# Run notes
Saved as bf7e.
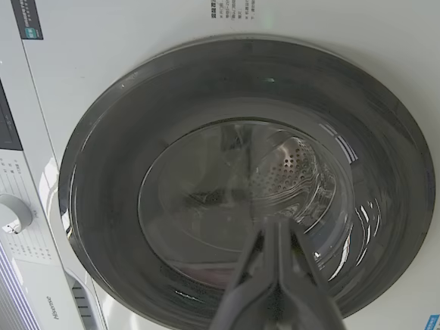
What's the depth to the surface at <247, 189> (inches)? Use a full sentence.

The surface at <247, 189> sits 20.7 inches from the camera.

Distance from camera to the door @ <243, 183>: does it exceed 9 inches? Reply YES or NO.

YES

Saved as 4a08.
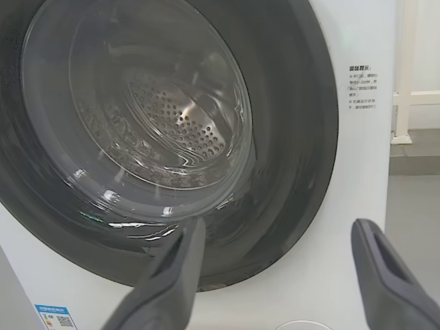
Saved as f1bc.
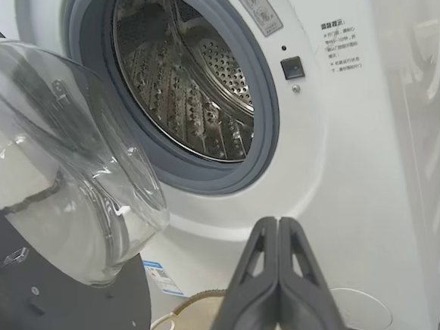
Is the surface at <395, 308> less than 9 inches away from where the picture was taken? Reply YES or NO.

NO

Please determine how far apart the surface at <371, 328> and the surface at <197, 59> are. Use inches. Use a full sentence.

The segment joining the surface at <371, 328> and the surface at <197, 59> has a length of 21.9 inches.

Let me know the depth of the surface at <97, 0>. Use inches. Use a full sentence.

The camera depth at the surface at <97, 0> is 18.6 inches.

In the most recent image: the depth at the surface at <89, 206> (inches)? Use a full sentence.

The z-distance from the camera to the surface at <89, 206> is 13.3 inches.

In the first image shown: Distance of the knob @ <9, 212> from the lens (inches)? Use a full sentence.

Looking through the camera, the knob @ <9, 212> is about 20.1 inches away.

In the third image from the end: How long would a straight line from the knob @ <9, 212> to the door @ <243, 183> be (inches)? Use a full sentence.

The straight-line distance between the knob @ <9, 212> and the door @ <243, 183> is 11.9 inches.

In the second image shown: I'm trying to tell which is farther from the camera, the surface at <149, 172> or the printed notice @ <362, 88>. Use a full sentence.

Looking at the surface at <149, 172> and the printed notice @ <362, 88>, the one further back is the surface at <149, 172>.

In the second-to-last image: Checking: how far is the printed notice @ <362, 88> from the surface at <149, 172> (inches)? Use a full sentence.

Between the printed notice @ <362, 88> and the surface at <149, 172>, the distance is 11.7 inches.

